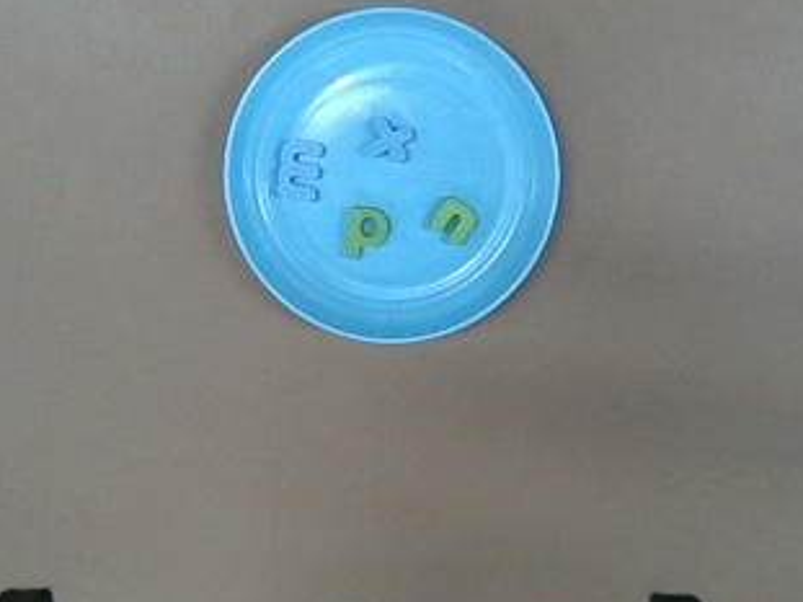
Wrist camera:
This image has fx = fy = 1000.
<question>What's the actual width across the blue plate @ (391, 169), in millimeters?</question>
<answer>I'd put it at 199 millimeters.</answer>
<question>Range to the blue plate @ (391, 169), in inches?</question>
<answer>24.2 inches, roughly.</answer>
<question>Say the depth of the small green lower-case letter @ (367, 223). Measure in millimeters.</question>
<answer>Maybe 618 millimeters.</answer>
